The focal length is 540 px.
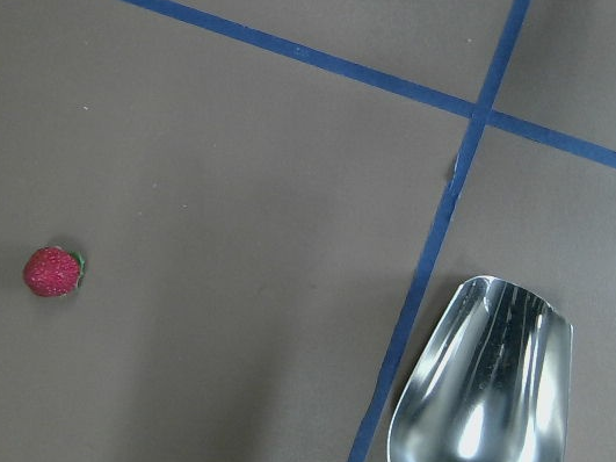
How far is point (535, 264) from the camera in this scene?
0.339 meters

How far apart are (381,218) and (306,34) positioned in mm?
128

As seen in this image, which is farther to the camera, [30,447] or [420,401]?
[30,447]

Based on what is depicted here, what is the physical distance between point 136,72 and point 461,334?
26.5 centimetres

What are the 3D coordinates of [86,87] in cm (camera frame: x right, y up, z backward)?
(-14.5, 9.4, -34.9)

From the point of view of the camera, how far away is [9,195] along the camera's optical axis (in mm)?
349

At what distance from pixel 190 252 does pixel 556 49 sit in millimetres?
265

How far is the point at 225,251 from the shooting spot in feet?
1.131

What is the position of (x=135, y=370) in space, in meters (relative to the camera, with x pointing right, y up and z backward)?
(-0.112, -0.090, -0.345)

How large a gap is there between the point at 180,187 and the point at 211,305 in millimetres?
79

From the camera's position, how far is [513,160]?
340mm

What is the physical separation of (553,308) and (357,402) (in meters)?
0.134

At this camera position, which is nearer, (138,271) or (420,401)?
(420,401)

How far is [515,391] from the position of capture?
31.9cm

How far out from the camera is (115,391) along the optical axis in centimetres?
34.6

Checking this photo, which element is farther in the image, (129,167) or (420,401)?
(129,167)

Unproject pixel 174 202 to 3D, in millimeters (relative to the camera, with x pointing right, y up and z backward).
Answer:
(-86, 18, -346)

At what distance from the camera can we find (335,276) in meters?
0.342

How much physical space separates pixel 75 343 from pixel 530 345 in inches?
11.23

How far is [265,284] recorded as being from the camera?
344mm

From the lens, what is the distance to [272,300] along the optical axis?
34.3 cm
